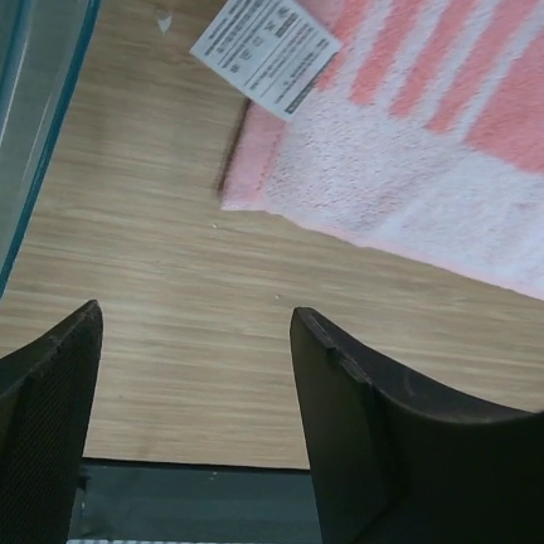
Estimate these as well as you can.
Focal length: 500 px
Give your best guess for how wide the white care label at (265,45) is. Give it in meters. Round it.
0.04 meters.
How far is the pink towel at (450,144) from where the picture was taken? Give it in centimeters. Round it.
20 centimeters.
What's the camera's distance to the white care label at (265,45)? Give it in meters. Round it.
0.17 meters.
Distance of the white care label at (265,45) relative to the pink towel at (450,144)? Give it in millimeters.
87 millimeters.
